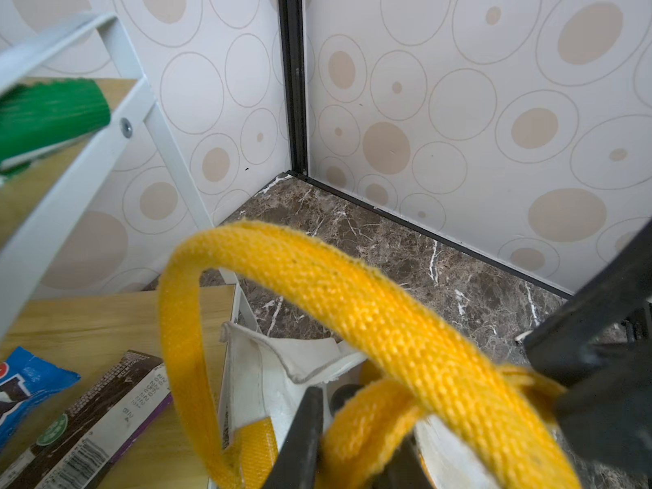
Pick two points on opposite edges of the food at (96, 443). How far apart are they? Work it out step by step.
Actual size ≈ 4.5 cm
Opposite edges: (64, 413), (115, 462)
Apparent size = √((115 - 64)² + (462 - 413)²) = 71 px
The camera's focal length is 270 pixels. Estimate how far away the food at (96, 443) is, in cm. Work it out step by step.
Depth = focal length · actual size / apparent size = 270 · 4.5 / 71 = 17.1 cm
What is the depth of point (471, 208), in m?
0.545
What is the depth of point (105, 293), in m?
0.403
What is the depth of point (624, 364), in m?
0.061
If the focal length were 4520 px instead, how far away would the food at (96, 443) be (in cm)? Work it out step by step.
Depth = focal length · actual size / apparent size = 4520 · 4.5 / 71 = 286.5 cm
